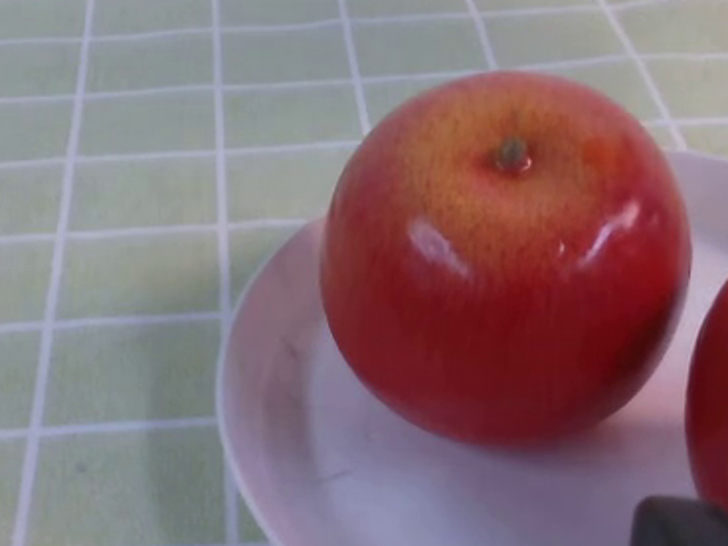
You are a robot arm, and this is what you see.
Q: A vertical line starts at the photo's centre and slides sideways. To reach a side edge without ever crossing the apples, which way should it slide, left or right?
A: Left.
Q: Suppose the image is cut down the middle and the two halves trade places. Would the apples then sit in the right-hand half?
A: No.
